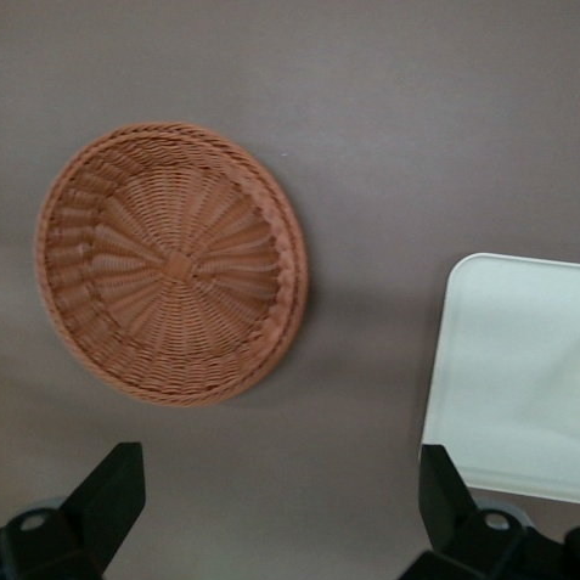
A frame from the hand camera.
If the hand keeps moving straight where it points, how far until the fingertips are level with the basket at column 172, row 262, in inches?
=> 14.5 in.
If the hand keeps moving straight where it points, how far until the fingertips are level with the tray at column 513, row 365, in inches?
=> 13.3 in.
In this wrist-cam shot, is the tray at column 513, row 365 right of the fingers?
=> Yep.
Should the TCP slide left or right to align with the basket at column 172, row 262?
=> Left.
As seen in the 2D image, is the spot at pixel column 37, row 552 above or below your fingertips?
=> Below.
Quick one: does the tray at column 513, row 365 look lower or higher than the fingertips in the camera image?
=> Higher.
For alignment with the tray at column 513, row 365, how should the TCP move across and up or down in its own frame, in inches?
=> Right by 8.8 in and down by 3.1 in.
